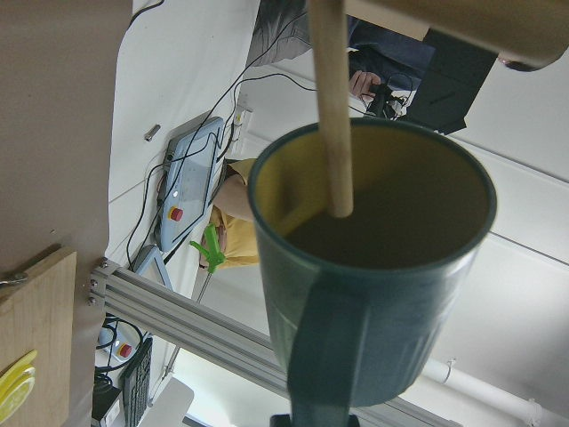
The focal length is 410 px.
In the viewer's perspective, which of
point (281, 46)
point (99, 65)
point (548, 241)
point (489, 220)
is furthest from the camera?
point (548, 241)

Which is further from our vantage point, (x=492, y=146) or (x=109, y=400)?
(x=492, y=146)

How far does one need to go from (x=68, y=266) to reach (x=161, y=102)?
1.276 feet

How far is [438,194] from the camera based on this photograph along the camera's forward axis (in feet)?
0.517

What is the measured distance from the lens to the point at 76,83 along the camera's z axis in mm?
374

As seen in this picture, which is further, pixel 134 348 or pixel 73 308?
pixel 134 348

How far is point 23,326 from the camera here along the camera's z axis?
41.9cm

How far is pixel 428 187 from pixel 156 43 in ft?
2.009

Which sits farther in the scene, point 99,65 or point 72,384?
point 72,384

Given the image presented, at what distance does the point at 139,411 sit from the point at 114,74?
1285 mm

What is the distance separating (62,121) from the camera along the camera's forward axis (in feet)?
1.239

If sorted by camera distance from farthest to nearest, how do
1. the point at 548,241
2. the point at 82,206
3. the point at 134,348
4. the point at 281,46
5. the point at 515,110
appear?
1. the point at 548,241
2. the point at 515,110
3. the point at 281,46
4. the point at 134,348
5. the point at 82,206

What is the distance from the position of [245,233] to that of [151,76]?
33.45 inches

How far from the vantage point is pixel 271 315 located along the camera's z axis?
0.146 metres

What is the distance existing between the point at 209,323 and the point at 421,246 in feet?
1.295

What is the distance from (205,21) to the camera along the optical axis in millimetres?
783

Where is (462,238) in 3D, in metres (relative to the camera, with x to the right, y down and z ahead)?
(0.061, 0.008, 0.142)

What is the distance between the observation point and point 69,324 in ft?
1.668

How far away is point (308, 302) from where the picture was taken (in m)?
0.111

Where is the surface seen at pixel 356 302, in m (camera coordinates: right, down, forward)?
(0.019, 0.022, 0.108)

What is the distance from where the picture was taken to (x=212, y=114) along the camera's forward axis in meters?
1.008

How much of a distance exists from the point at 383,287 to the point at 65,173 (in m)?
0.394

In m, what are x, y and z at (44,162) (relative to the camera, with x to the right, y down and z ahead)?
(-0.220, -0.049, 0.378)
